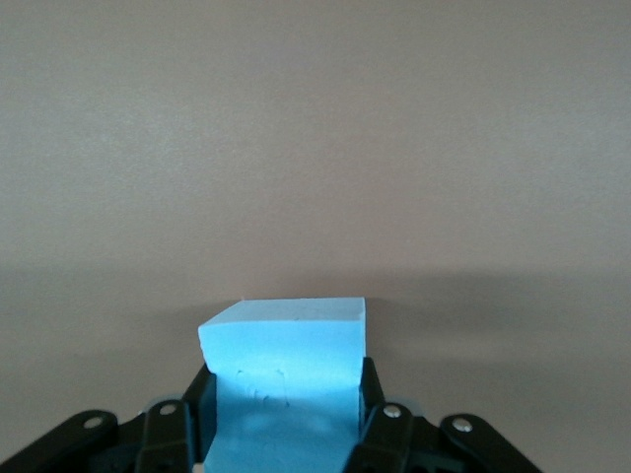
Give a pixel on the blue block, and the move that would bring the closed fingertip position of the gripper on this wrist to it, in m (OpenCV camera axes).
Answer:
(286, 366), offset (-0.001, -0.012, -0.021)

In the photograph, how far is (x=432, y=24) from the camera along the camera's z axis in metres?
0.191

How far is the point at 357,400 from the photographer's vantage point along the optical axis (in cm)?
14.0

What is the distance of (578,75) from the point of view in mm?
191

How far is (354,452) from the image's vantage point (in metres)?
0.091

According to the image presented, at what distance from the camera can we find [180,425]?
0.363 feet

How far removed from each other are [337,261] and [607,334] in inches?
5.81

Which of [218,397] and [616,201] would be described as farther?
[616,201]

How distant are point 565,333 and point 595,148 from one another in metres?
0.097

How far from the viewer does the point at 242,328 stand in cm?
14.3

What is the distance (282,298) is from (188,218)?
0.209 feet

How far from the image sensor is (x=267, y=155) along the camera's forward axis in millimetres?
195

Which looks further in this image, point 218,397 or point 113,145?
point 113,145

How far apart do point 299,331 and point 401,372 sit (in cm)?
8.5

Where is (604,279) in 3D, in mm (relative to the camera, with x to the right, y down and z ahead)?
(150, 22, 197)

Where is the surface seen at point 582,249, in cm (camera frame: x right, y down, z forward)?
(13.7, 0.6, 19.7)

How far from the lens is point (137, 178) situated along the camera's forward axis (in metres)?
0.196
